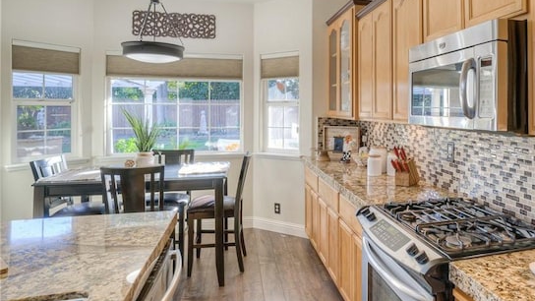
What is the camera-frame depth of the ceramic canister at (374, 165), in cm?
258.2
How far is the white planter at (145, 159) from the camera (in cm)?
292.4
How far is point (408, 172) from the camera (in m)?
2.30
